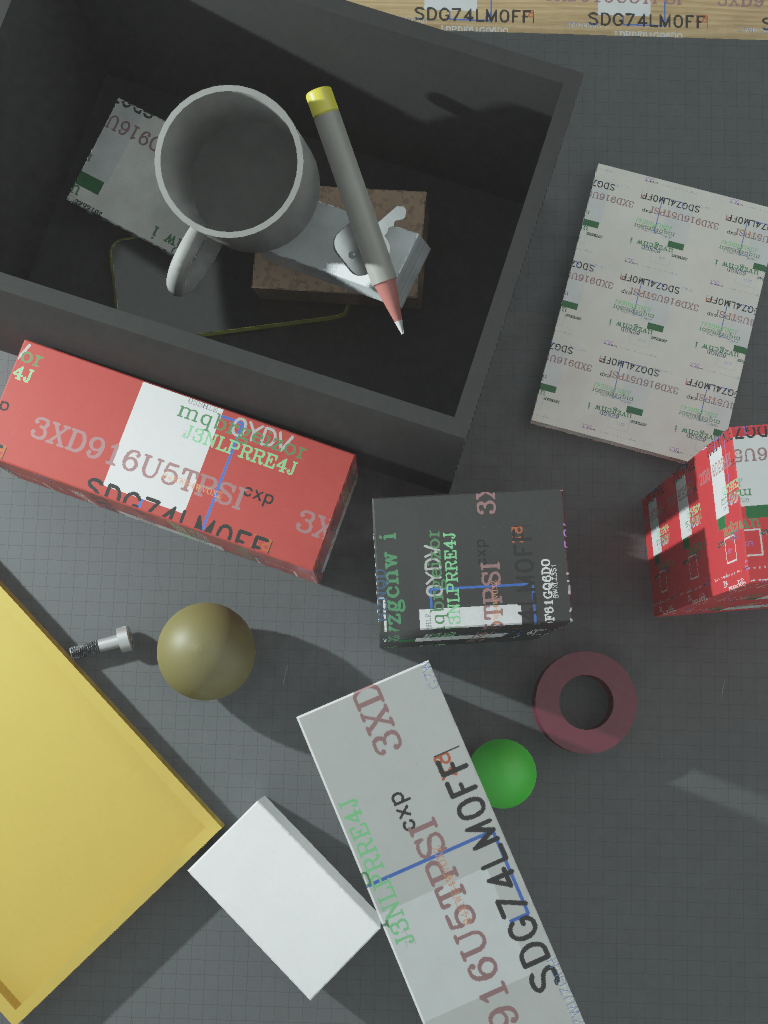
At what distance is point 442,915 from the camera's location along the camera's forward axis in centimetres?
51.4

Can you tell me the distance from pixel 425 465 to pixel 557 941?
0.949 feet

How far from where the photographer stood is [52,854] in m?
0.794

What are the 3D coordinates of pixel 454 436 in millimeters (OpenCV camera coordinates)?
(35, -37, 664)

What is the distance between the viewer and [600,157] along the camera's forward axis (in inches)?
33.93

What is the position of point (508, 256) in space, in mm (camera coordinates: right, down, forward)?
(62, -128, 675)

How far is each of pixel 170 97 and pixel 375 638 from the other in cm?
36.9

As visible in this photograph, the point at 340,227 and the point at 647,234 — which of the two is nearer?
the point at 340,227

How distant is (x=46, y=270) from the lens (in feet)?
2.778

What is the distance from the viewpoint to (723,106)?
867 mm

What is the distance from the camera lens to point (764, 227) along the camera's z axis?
84.5cm

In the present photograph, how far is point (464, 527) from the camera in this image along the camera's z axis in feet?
2.167

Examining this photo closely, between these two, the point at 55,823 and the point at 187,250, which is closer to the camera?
the point at 187,250

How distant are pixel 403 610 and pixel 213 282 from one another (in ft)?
0.943

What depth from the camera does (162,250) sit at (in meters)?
0.820

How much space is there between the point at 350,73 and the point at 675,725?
1.388 ft

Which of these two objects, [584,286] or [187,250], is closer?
[187,250]
